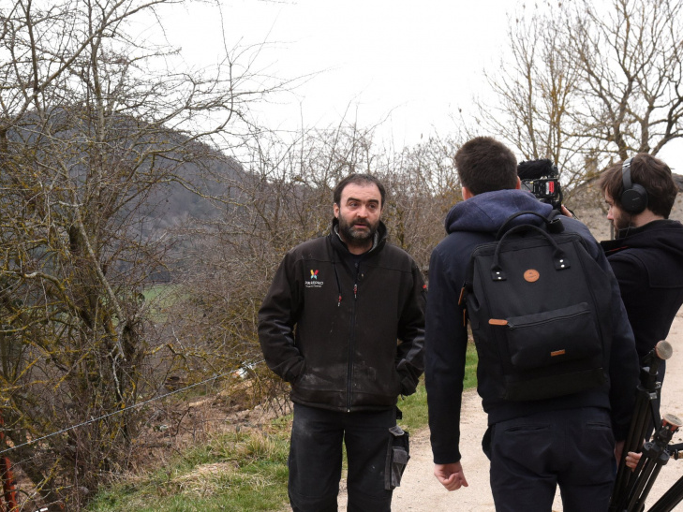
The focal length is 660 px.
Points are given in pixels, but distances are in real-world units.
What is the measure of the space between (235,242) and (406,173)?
3.65 m

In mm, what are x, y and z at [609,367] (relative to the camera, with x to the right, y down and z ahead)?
(1002, 417, 2455)

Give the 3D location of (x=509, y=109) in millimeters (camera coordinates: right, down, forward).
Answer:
(4021, -3526, 15735)

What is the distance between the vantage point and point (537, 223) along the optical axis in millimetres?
2296

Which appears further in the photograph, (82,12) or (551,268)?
(82,12)

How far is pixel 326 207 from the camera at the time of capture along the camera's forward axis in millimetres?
8625

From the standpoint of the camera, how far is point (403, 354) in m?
3.54

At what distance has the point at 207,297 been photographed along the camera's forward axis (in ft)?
26.7

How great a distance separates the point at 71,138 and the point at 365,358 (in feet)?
13.9

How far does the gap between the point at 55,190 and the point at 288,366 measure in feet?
11.9

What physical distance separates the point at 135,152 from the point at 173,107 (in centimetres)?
64

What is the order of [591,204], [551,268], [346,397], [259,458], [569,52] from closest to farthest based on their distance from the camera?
1. [551,268]
2. [346,397]
3. [259,458]
4. [569,52]
5. [591,204]

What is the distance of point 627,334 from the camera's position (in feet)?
7.80

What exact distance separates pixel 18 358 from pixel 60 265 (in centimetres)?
101

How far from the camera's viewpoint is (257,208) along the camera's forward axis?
827 cm

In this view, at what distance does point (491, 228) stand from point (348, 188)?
1.36 metres

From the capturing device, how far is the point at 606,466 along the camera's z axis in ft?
7.35

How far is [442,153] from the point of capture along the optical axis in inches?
577

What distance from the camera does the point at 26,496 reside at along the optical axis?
265 inches

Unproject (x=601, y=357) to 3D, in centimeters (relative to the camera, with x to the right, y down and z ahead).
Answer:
(87, 34, 220)

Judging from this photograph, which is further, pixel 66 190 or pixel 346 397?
pixel 66 190

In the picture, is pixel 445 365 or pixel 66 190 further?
pixel 66 190

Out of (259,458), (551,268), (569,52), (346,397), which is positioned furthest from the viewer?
(569,52)
